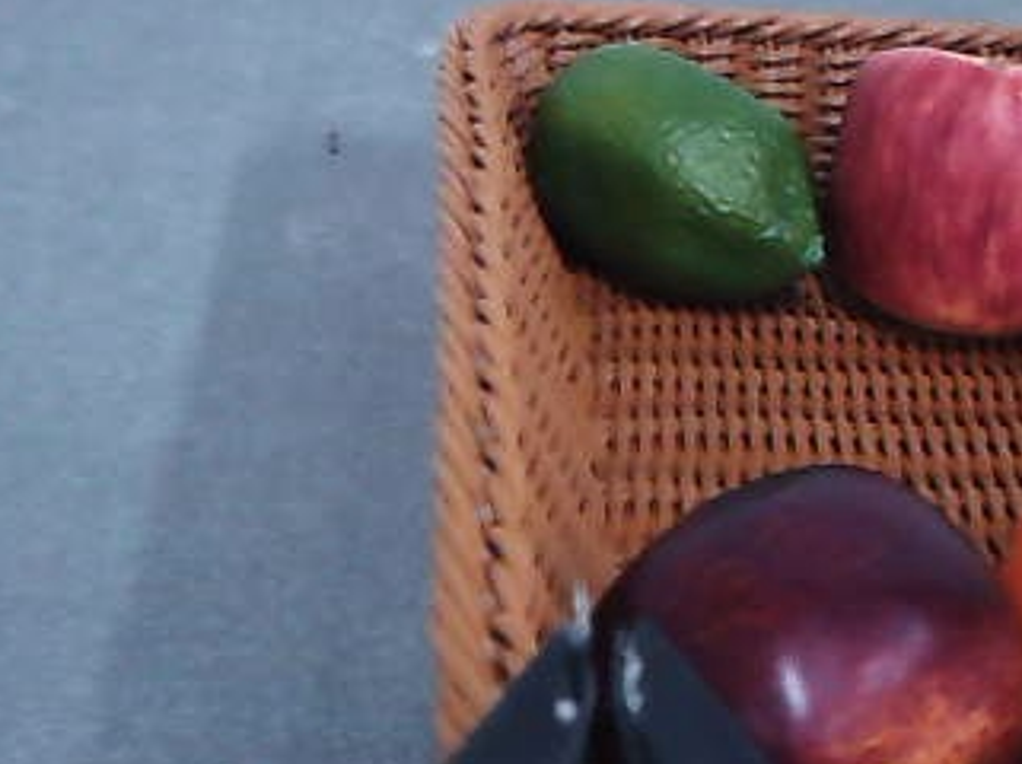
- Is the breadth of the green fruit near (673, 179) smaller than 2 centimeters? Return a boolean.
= false
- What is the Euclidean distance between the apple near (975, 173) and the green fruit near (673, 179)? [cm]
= 7
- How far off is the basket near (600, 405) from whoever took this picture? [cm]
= 34
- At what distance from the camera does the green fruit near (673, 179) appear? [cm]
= 35
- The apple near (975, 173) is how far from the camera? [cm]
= 34
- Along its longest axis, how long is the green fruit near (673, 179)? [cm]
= 8
